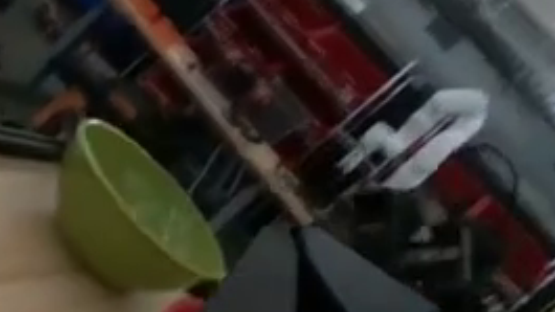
Does the lime green bowl measure wider than 300 millimetres across? (Y/N)
N
What's the z-distance of the lime green bowl from the camera (mm)?
Approximately 546 millimetres
